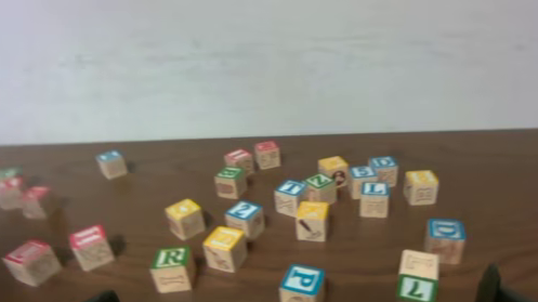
To avoid crossing, the arm entering from the image's right edge should take which object, the red-lettered cube at x=91, y=248 or the green-faced cube at x=173, y=268?
[1] the red-lettered cube [2] the green-faced cube
2
One person says the red-lettered cube at x=91, y=248 is left of the green-faced cube at x=173, y=268 in the camera view; another says right. Which word did the correct person use: right or left?
[1] right [2] left
2
